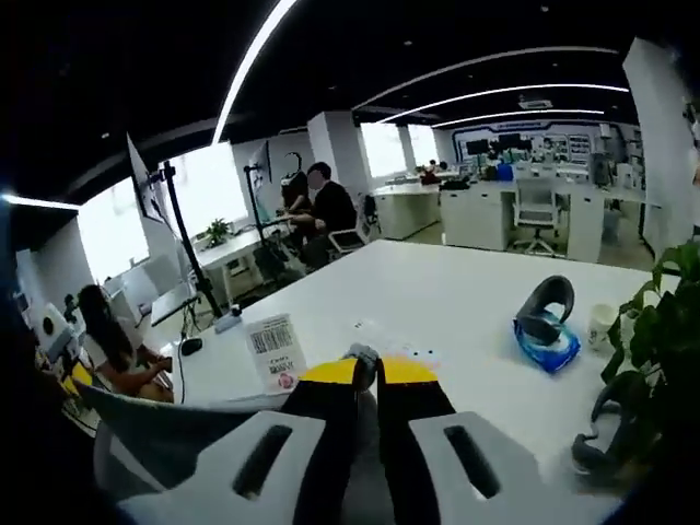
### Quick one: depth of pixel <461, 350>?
43.9 cm

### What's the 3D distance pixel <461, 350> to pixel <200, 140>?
498.1 cm

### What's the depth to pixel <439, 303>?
62.5 cm

